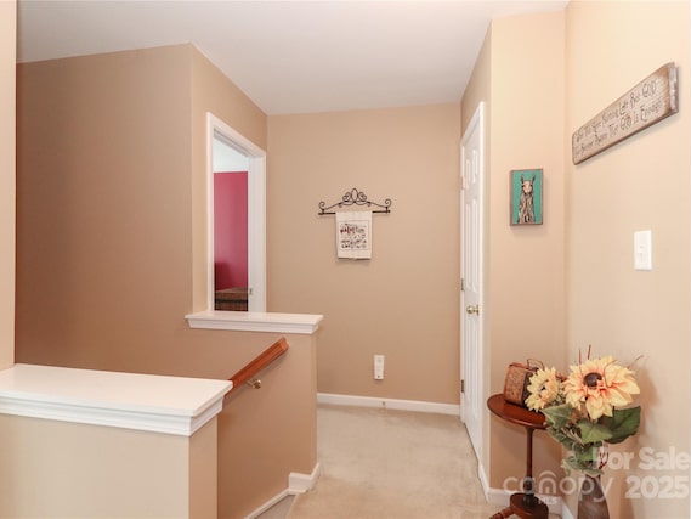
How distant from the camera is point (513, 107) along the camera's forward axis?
76.4 inches

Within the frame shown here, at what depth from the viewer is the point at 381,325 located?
3216mm

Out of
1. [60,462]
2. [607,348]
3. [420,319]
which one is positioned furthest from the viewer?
[420,319]

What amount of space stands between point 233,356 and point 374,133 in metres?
2.12

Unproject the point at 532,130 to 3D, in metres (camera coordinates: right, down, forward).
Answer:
(0.93, -0.64, 1.93)

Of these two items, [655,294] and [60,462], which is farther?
[655,294]

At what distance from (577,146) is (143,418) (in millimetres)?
1944

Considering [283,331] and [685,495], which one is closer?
[685,495]

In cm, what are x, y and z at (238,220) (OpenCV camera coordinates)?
(-137, -49, 477)

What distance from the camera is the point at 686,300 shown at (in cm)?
105

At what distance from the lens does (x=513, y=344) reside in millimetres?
1963

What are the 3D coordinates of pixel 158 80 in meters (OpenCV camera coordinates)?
(-1.12, -1.06, 2.21)

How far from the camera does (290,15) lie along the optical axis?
1.94m

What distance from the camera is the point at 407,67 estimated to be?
252cm

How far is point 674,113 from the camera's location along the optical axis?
1.10 metres

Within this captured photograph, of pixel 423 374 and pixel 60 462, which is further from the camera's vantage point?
pixel 423 374

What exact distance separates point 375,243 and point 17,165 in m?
2.58

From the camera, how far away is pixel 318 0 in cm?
184

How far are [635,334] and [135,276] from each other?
246 cm

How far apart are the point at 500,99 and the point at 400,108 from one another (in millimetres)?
1342

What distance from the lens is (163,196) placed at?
223 cm

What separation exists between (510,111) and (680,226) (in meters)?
1.09

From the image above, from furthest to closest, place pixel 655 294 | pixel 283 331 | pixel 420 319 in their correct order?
pixel 420 319 > pixel 283 331 > pixel 655 294
